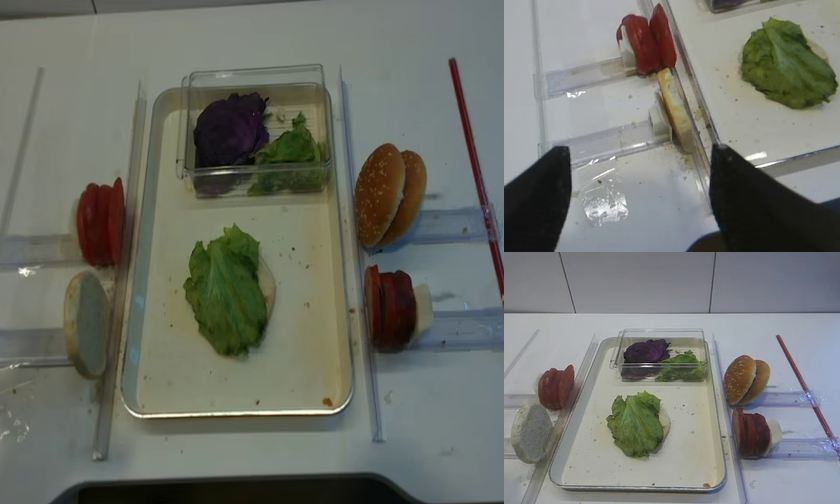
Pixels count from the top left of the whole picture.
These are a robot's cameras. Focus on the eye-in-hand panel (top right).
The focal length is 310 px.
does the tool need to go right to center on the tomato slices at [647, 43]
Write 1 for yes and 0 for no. 1
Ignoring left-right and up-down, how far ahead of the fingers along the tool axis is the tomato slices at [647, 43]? 26.5cm.
